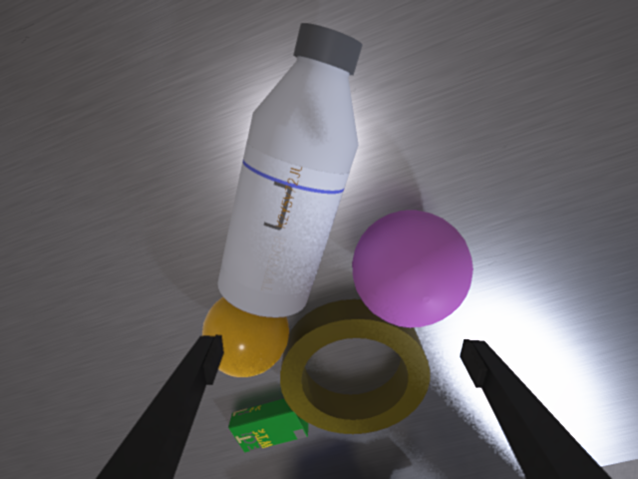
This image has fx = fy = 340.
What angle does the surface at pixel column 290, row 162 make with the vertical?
84°.
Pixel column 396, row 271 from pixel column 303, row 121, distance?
8.3 centimetres.
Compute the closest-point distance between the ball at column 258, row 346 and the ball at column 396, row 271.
5.1 centimetres.
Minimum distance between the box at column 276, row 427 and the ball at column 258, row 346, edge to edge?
6.2 centimetres.
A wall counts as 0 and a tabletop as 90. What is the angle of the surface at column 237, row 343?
67°.
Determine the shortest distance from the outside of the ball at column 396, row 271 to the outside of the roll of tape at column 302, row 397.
1.4 centimetres.
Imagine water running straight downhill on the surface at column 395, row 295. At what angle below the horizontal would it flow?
24°.
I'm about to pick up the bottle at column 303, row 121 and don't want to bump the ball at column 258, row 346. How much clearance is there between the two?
0.8 centimetres.
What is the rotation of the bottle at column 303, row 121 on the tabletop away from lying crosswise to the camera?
74°.
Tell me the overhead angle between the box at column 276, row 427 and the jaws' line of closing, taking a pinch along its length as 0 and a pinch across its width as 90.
21°.
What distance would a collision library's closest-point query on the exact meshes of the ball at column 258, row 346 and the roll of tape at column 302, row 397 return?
0.5 centimetres.
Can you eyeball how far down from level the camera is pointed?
67°.
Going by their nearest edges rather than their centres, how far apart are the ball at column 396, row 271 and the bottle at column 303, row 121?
1.7 centimetres.
